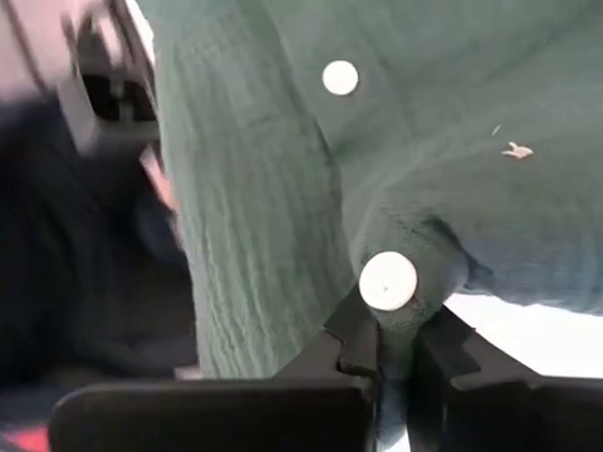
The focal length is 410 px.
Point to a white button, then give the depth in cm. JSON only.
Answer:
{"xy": [387, 279], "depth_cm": 8.1}

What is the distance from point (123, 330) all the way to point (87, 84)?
0.499 m

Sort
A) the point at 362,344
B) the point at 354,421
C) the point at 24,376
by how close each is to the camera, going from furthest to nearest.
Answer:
1. the point at 24,376
2. the point at 362,344
3. the point at 354,421

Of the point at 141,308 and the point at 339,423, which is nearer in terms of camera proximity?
the point at 339,423

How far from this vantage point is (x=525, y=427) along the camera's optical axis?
3.7 centimetres

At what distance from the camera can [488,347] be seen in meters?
0.066

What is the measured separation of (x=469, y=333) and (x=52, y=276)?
0.718 metres

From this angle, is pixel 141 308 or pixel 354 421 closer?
pixel 354 421

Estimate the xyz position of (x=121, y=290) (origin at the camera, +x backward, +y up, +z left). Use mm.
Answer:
(-679, -104, 286)

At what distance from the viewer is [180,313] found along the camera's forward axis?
2.224ft

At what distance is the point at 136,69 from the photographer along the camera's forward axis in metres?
0.264

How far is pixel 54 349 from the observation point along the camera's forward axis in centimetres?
62.3

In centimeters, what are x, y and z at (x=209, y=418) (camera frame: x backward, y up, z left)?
(-3.5, -1.6, 0.8)

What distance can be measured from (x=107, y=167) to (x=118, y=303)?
251 millimetres

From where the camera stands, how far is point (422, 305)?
7.7cm

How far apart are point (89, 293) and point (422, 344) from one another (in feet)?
2.287

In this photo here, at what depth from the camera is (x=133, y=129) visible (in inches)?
9.97

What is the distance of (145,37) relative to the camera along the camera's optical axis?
287 millimetres
